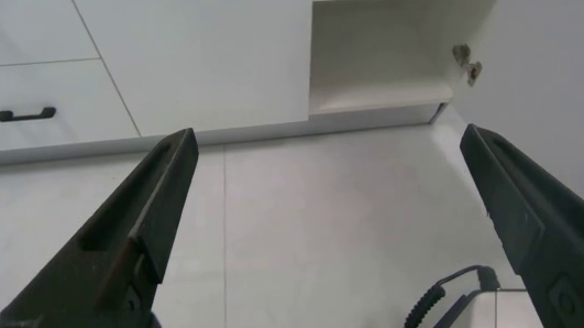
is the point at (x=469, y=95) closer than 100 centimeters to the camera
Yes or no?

yes

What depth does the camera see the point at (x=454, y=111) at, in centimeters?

Roughly 99.8 centimeters.

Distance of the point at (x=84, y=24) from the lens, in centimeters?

60.0 centimeters from the camera.

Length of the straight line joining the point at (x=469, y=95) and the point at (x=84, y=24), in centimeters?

80.7 centimeters

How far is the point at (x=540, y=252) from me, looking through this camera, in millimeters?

Looks like 86 millimeters.

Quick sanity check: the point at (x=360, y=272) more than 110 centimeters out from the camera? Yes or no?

no

